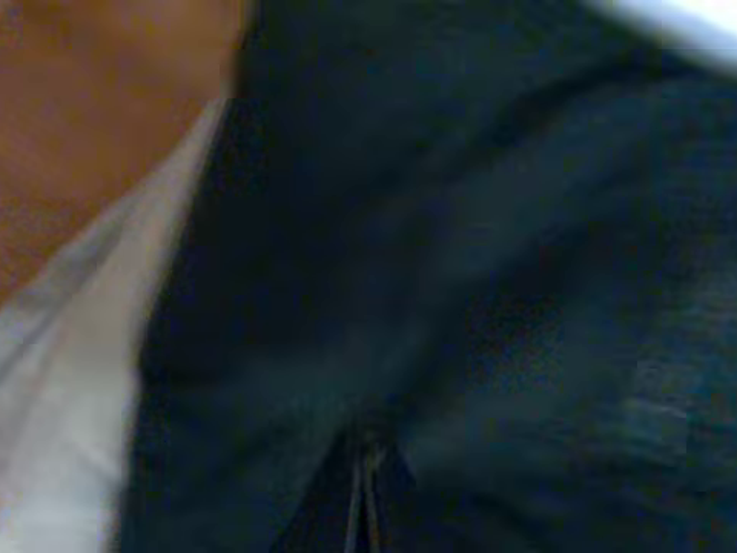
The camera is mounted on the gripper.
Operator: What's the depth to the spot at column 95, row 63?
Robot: roughly 23.6 centimeters
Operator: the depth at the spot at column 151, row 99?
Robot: roughly 22.8 centimeters
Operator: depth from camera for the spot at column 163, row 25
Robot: roughly 23.9 centimeters
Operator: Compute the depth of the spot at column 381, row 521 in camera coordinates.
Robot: roughly 6.1 centimeters
